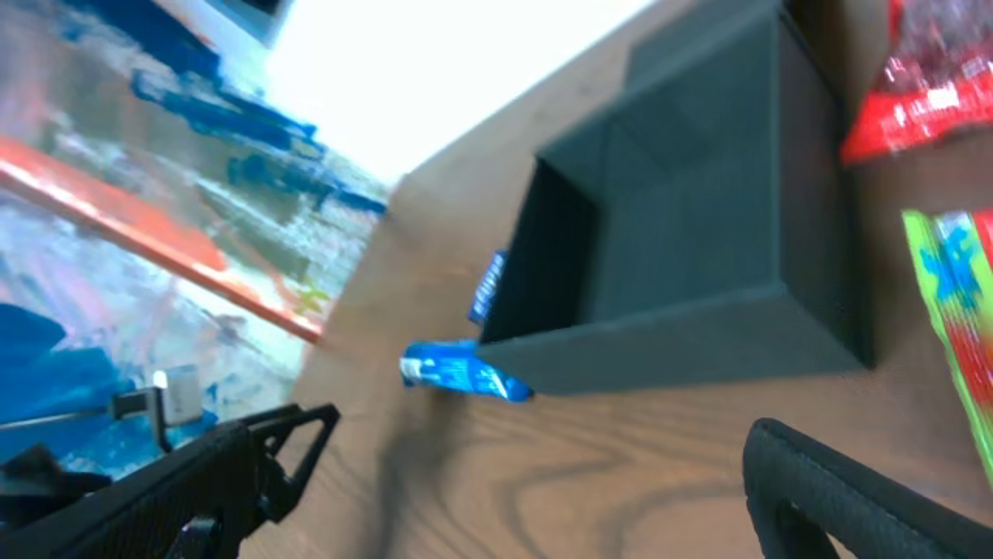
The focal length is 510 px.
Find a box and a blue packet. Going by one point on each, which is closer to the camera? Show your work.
Box: at (680, 280), depth ≈ 32.8 cm
Blue packet: at (439, 364), depth ≈ 44.6 cm
Depths: 32.8 < 44.6
Answer: box
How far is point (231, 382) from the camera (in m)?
0.922
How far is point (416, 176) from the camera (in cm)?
104.7
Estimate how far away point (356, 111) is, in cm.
103.3
